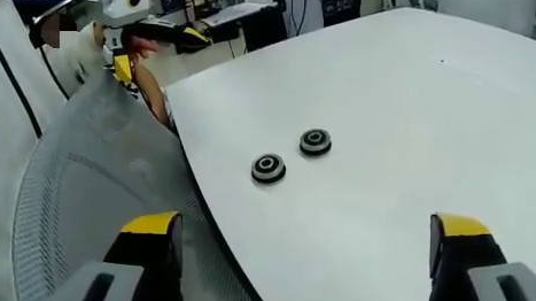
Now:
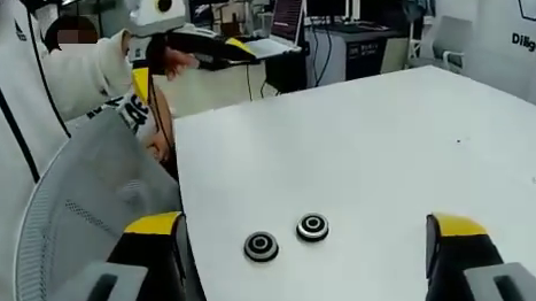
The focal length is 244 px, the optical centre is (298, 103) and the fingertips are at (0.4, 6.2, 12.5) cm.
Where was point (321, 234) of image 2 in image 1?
[325, 147]
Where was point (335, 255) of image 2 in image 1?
[342, 165]
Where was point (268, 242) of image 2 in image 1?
[273, 162]
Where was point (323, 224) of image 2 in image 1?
[324, 137]
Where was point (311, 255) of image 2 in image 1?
[318, 169]
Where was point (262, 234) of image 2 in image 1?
[267, 156]
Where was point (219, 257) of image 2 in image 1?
[227, 187]
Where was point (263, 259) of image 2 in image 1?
[270, 179]
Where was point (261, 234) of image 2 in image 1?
[266, 156]
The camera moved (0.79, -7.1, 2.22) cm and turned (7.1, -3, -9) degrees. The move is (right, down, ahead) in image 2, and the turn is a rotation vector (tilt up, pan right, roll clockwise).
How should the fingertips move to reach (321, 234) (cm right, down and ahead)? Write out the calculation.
Match in image 1: (325, 147)
Lens distortion: too large to triangulate
Depth ~ 28.7 cm
Right of the camera ~ 3.1 cm
Down from the camera ~ 17.4 cm
Offset = (right, down, depth) - fingertips = (3.1, 17.4, 28.7) - (0.4, 6.2, 12.5) = (2.7, 11.2, 16.2) cm
Between the fingers? no
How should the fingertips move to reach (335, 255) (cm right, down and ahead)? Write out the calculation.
Match in image 1: (342, 165)
Lens distortion: too large to triangulate
Depth ~ 27.0 cm
Right of the camera ~ 4.9 cm
Down from the camera ~ 19.8 cm
Offset = (right, down, depth) - fingertips = (4.9, 19.8, 27.0) - (0.4, 6.2, 12.5) = (4.5, 13.6, 14.5) cm
Between the fingers? no
